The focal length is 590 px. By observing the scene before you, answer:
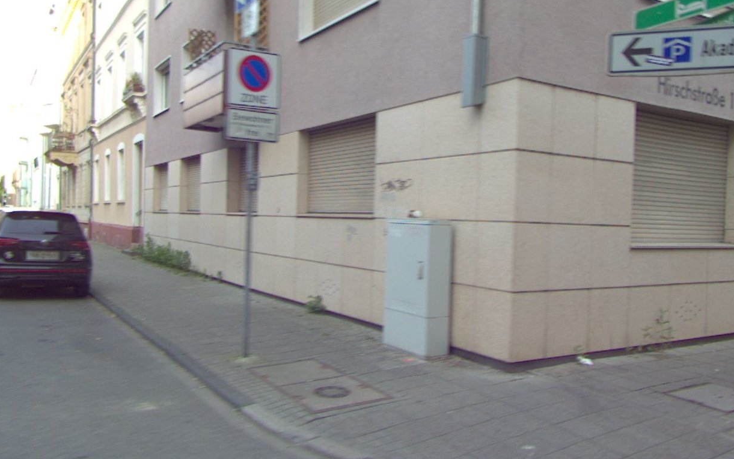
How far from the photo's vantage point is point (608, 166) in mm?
6648

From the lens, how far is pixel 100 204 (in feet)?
80.8

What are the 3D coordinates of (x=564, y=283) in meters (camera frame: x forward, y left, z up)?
(6.33, -2.05, -0.54)

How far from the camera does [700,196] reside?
26.9 ft

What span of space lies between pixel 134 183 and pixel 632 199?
55.0 ft

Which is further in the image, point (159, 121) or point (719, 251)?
point (159, 121)

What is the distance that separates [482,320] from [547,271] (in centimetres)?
83

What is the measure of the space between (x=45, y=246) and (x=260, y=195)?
154 inches

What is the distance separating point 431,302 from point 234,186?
7091mm

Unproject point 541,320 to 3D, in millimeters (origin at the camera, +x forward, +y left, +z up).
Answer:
(6156, -1760, -885)

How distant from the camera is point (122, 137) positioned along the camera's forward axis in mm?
20832

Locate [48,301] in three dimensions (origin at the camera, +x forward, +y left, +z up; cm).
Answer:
(982, 547, -117)

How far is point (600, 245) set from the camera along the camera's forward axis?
661cm

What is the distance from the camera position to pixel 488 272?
6075mm

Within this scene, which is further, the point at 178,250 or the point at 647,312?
the point at 178,250

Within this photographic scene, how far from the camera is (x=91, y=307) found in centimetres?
940

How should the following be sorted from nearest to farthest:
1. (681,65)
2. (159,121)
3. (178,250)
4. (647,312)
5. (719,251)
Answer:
(681,65)
(647,312)
(719,251)
(178,250)
(159,121)

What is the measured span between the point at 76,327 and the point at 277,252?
343cm

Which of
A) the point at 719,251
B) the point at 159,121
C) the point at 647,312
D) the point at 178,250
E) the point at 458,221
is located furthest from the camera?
the point at 159,121

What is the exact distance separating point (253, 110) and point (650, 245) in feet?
15.8

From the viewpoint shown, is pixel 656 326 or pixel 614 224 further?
pixel 656 326

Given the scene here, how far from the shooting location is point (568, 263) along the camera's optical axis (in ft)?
20.9

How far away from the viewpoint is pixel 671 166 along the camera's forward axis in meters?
7.77
